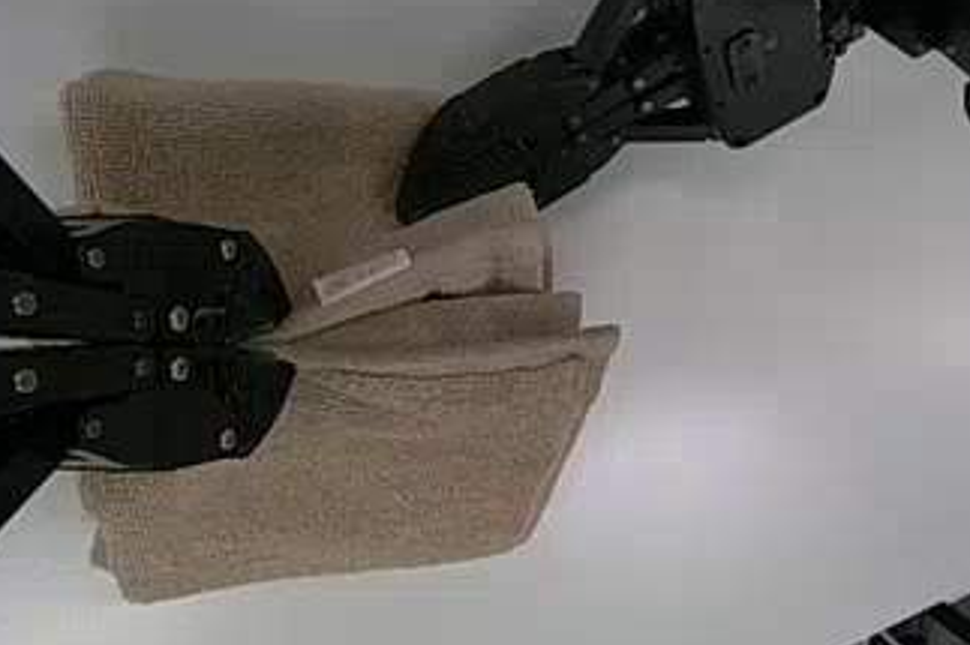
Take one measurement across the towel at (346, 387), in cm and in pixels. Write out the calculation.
Real size ≈ 21.9 cm
Edges: (335, 85), (354, 570)
Size in the image = √((354 - 335)² + (570 - 85)²) = 485 px
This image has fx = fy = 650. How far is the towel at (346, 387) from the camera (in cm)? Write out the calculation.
Distance from the camera = focal length × real size / size in the image = 650 × 21.9 / 485 = 29.4 cm
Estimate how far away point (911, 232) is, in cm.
42.4
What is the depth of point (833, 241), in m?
0.400
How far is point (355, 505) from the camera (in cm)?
29.5
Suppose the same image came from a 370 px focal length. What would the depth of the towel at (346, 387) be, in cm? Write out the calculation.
Distance from the camera = focal length × real size / size in the image = 370 × 21.9 / 485 = 16.7 cm
